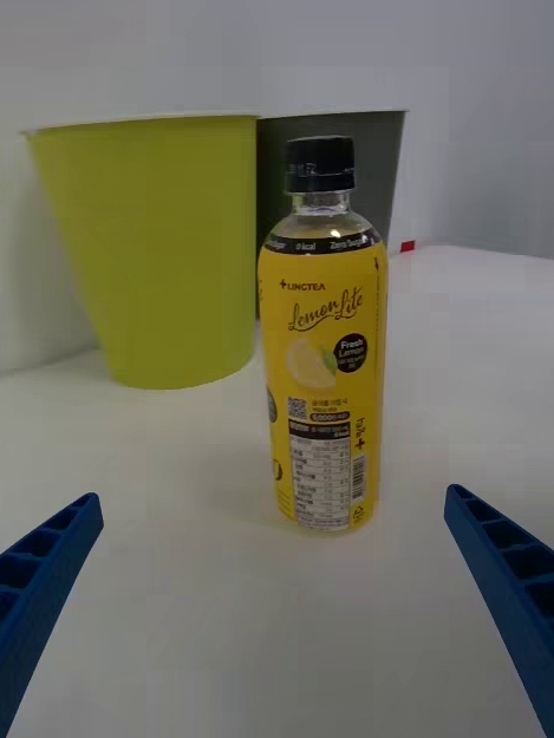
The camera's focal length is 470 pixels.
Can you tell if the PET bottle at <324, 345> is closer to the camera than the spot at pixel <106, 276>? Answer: Yes.
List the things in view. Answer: In view are a yellow Lemon Lite drink bottle with a black cap, a yellow-green bin, a dark grey bin, a small red item in the background and two blue gripper fingers.
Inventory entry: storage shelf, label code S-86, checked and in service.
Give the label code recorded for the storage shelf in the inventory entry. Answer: The label code recorded for the storage shelf is S-86.
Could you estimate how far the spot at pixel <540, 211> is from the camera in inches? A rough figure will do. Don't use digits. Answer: Forty-five inches.
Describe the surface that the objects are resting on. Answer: The objects are resting on a smooth, plain white surface.
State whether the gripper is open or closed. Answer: The gripper is open.
